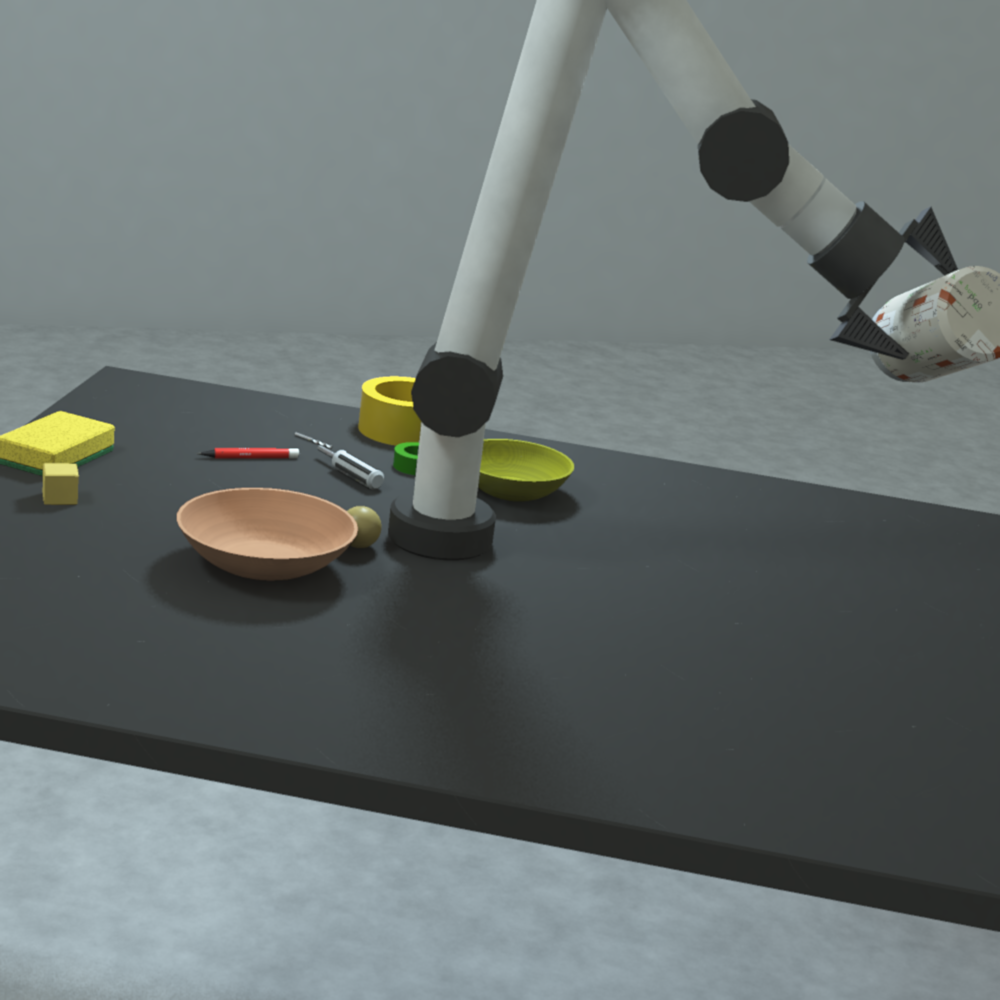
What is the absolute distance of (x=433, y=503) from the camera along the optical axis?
64.16 inches

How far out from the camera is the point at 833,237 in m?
1.508

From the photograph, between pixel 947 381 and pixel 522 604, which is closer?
pixel 522 604

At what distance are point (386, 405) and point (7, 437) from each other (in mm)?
413

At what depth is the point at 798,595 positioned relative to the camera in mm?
1654

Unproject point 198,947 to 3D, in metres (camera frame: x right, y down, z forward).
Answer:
(-0.403, 0.598, 2.289)

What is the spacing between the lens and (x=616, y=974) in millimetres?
2344

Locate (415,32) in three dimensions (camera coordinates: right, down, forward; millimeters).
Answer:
(-235, -1302, 4771)

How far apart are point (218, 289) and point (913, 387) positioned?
2.117 metres

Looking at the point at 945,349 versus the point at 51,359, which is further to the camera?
the point at 51,359

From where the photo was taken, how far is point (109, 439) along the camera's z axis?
177.9 cm

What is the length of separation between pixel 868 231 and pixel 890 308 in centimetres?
9.9

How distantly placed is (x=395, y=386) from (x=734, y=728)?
0.739 metres

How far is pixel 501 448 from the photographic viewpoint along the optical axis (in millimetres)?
1861

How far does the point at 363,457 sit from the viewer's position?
6.115 ft

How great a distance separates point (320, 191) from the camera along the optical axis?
4864 mm

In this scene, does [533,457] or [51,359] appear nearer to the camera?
[533,457]

